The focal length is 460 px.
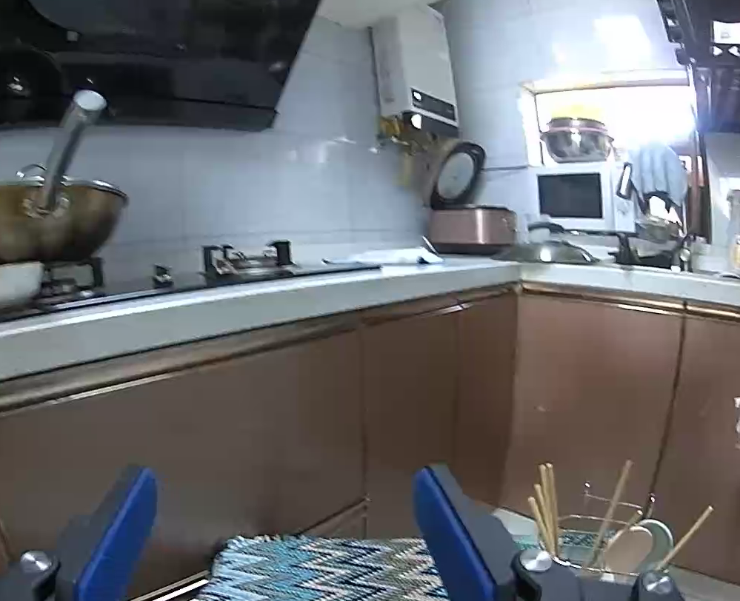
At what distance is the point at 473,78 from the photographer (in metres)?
1.697

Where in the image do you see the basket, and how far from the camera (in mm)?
(615, 539), 334 mm

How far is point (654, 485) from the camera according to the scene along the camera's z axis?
2.987ft

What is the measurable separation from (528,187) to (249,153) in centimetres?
103.6

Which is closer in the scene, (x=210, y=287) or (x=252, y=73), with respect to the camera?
(x=210, y=287)

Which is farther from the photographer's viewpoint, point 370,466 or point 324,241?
point 324,241

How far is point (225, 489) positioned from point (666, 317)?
38.31 inches

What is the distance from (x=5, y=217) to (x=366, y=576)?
2.151 ft

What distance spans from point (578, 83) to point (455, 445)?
4.637ft

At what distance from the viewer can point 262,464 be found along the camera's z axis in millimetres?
579

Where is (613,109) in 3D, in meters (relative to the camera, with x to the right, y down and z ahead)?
(0.954, -0.737, 1.448)

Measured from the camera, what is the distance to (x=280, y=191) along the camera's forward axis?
49.64 inches

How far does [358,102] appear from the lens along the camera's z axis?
1478 millimetres

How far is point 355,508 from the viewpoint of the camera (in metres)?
0.732

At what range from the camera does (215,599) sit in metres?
0.425

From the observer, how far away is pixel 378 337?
73.6 cm

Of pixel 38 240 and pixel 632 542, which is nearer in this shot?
pixel 632 542

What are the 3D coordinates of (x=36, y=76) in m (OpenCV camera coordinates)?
(-0.628, -0.479, 0.646)
